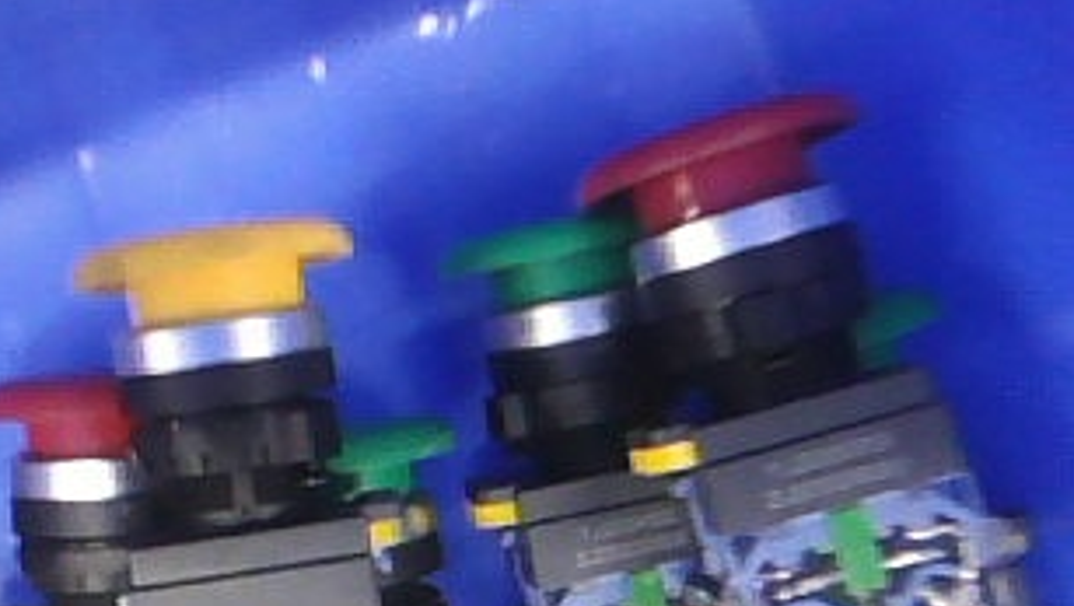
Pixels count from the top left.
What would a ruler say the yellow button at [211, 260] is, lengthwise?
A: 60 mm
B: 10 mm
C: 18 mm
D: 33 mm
D
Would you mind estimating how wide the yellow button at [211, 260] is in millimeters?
12 mm
